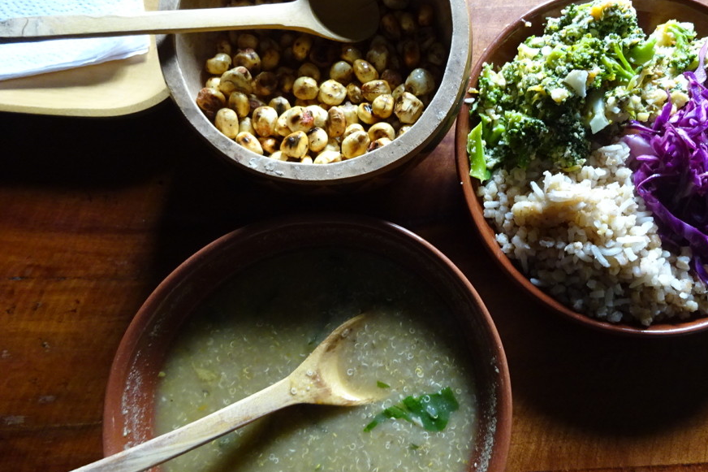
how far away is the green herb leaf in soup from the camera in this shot approx. 43.0 cm
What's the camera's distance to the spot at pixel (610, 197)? approx. 42.8 cm
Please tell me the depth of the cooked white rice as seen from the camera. approx. 42.7 cm
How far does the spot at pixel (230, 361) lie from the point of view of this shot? approx. 43.5 cm
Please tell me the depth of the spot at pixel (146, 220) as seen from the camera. approx. 46.4 cm
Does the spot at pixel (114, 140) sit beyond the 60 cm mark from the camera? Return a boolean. false
